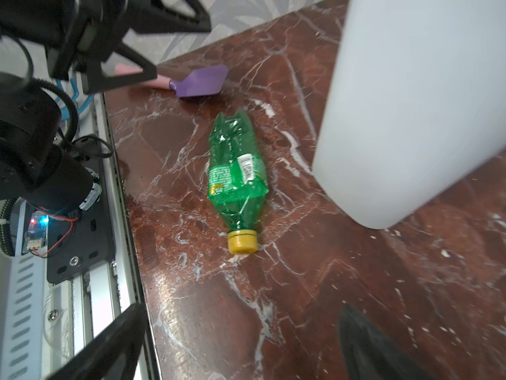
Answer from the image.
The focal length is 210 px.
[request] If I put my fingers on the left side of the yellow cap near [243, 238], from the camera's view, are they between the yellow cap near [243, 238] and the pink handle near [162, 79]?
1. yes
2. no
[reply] 1
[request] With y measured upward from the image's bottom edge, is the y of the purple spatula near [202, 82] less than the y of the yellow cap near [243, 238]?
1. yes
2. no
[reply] 2
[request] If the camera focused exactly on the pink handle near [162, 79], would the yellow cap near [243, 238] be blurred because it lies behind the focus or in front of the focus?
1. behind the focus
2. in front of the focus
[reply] 2
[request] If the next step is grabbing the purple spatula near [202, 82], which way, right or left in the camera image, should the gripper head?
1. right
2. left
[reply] 2
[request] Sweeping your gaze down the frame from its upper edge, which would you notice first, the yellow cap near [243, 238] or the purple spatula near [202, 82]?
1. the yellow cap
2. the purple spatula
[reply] 2
